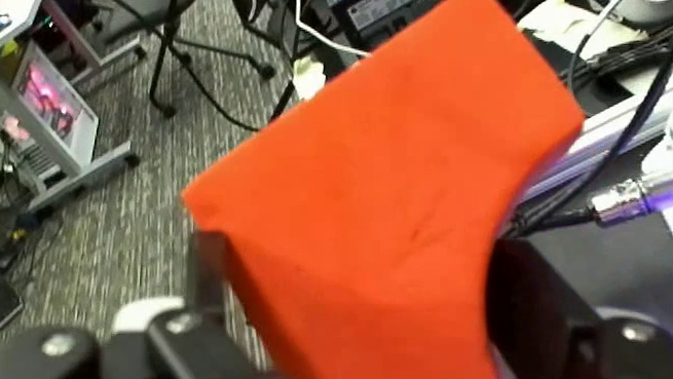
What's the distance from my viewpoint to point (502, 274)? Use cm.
Looks like 16.3 cm.
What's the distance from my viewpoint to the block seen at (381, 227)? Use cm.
Looks like 15.2 cm.
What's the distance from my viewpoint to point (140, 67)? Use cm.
Looks like 425.7 cm.
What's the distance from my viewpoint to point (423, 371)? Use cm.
Looks like 15.0 cm.
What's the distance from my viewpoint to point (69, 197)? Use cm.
Looks like 355.0 cm.
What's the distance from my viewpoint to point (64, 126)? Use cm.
Looks like 365.5 cm.
